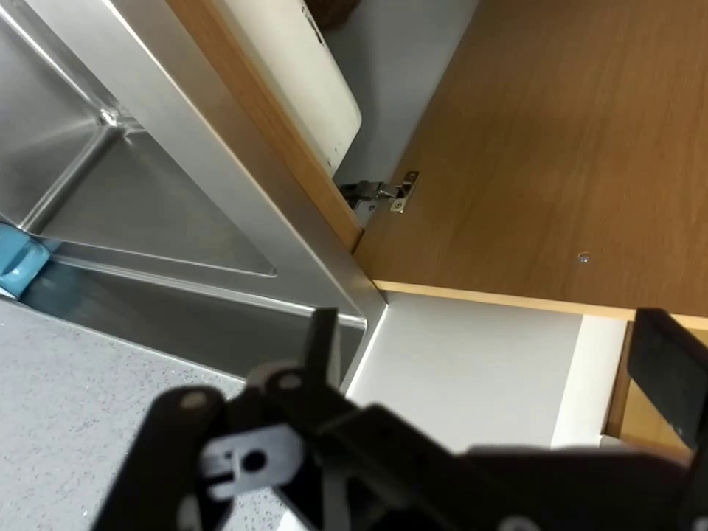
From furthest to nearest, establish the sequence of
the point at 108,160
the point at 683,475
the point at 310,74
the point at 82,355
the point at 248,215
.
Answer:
the point at 108,160 > the point at 82,355 > the point at 310,74 > the point at 248,215 > the point at 683,475

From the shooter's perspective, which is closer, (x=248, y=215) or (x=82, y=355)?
(x=248, y=215)

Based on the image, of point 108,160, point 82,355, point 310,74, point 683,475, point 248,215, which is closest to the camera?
point 683,475

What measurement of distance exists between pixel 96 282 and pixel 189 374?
11.43 inches

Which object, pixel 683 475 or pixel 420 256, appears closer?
pixel 683 475

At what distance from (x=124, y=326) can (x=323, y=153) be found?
383 millimetres

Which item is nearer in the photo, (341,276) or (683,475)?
(683,475)

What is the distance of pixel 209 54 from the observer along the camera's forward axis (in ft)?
1.34

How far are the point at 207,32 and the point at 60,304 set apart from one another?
1.977 feet

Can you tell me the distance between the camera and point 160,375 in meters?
0.68

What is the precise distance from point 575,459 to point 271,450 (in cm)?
6.1

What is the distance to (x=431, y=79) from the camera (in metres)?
0.76

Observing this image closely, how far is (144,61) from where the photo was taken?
0.37 metres

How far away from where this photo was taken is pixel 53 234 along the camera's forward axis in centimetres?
86.4

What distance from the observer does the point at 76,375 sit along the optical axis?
0.74 metres

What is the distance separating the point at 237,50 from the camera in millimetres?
434

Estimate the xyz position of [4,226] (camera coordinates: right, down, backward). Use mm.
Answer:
(-549, -61, -880)

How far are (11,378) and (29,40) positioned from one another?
0.56 metres

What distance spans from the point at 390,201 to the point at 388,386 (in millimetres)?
214

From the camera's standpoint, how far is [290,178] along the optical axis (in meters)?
0.48

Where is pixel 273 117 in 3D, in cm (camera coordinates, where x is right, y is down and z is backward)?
(-6.9, -12.9, -47.7)

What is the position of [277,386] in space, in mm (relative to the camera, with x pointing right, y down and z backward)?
(-16, 25, -114)

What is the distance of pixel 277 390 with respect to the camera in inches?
4.44
